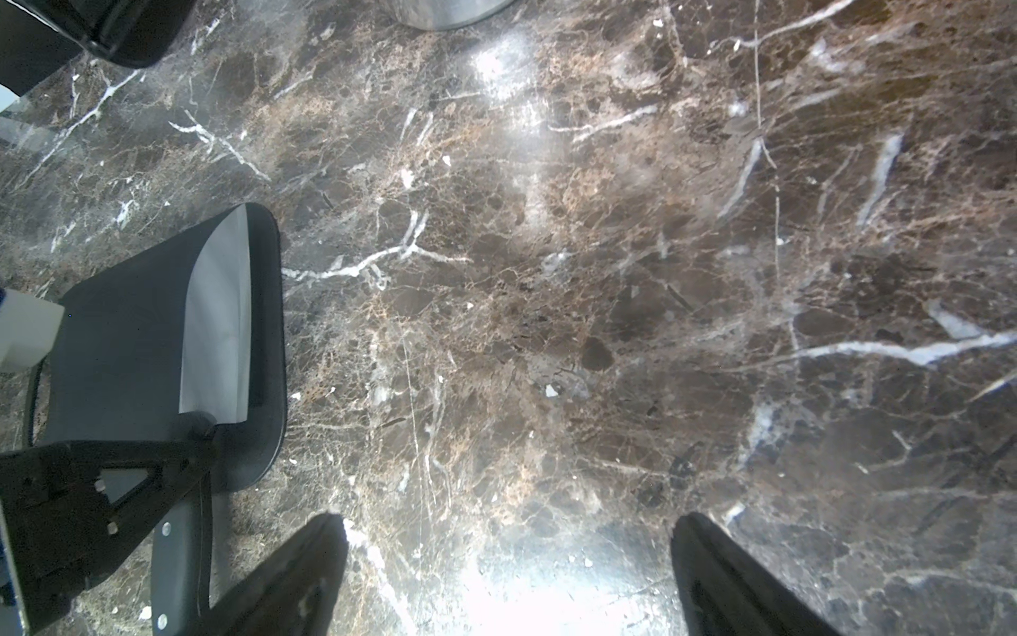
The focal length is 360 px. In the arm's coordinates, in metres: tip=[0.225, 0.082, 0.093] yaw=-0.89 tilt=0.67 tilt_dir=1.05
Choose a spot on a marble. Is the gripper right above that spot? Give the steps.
Marble: pixel (648, 228)
Going straight down, the gripper lands at: (554, 457)
Error right in the picture ≈ 0.051 m
Error up in the picture ≈ 0.112 m
Picture right, in the arm's axes = (cos(yaw), sin(yaw)) = (cos(-0.89), sin(-0.89)) = (0.629, -0.777)
Picture up, in the arm's axes = (-sin(yaw), cos(yaw)) = (0.777, 0.629)
Move = error right × picture right + error up × picture up = 0.051 × (0.629, -0.777) + 0.112 × (0.777, 0.629) = (0.119, 0.031) m
Goal = tip + move = (0.225, 0.082) + (0.119, 0.031) = (0.344, 0.113) m
Distance to move = √(0.119² + 0.031²) = 0.123 m
Lined up (within 0.02 m)? 0.123 ≥ 0.02, so no
